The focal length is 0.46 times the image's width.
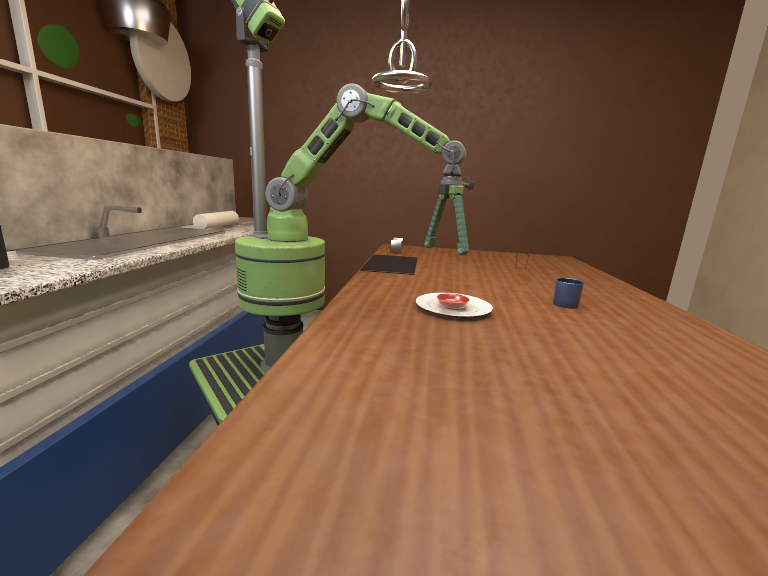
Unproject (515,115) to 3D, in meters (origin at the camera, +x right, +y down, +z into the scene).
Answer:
(1.137, -1.492, 3.165)

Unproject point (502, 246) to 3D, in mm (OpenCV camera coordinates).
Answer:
(1121, -393, 3462)

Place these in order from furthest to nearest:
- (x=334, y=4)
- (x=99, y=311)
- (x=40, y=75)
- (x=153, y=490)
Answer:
(x=334, y=4) → (x=40, y=75) → (x=153, y=490) → (x=99, y=311)

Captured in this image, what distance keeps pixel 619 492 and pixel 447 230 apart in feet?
10.09

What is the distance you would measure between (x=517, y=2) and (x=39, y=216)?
3.54 meters

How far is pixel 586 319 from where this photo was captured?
130.8 centimetres

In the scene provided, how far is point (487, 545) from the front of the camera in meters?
0.45

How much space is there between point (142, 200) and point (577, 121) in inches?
132.17

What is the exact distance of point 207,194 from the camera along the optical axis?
284.4 cm

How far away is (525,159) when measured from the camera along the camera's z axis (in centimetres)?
324.4

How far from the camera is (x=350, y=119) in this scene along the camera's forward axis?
127.9 centimetres

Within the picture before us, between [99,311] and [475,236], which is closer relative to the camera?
[99,311]

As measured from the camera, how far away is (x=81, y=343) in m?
1.39

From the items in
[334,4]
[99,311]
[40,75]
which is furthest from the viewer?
[334,4]

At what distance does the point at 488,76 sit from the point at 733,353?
9.369ft

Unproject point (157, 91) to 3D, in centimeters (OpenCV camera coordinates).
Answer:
(-176.0, -152.7, 284.4)

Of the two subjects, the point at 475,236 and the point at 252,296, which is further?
the point at 475,236

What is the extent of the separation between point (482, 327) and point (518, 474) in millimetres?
642

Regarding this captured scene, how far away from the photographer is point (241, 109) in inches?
135.25

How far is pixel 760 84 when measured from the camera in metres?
2.82

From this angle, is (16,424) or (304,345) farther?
(16,424)

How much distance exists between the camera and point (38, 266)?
1.30m

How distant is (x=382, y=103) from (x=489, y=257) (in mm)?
1500
